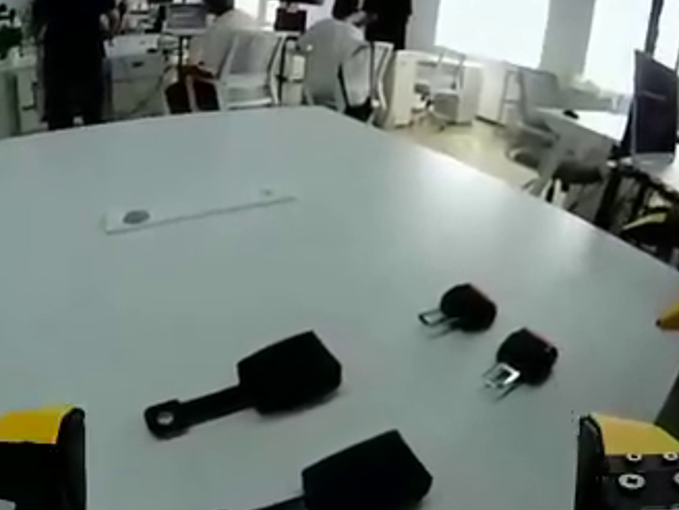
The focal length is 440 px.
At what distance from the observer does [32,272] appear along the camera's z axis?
1.392 feet

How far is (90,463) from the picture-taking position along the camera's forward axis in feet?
0.830

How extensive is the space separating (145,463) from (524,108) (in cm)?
245.4

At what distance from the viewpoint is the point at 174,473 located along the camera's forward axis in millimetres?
264

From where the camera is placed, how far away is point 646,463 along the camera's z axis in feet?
0.235

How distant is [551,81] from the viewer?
228.2cm

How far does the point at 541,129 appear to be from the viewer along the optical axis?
2168mm

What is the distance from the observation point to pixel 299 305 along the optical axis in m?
0.449

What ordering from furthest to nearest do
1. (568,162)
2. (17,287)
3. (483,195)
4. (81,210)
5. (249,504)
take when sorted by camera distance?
(568,162)
(483,195)
(81,210)
(17,287)
(249,504)

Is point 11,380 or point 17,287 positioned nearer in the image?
point 11,380

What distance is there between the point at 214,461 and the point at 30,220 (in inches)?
18.75

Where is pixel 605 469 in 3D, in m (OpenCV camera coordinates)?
(0.058, 0.048, 0.075)

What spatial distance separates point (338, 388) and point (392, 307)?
0.133m

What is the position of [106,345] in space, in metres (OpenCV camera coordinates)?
(-0.212, 0.088, 0.358)

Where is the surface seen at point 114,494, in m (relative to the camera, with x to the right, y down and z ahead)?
(-0.149, 0.167, 0.238)

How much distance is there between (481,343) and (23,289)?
1.625 ft

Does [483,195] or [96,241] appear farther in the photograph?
[483,195]

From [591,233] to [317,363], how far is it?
1.913 ft

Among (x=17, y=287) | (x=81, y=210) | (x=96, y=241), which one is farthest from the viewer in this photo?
(x=81, y=210)

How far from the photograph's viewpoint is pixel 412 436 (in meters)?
0.320

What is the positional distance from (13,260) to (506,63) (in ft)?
16.561

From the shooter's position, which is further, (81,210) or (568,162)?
(568,162)

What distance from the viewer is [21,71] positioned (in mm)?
2357
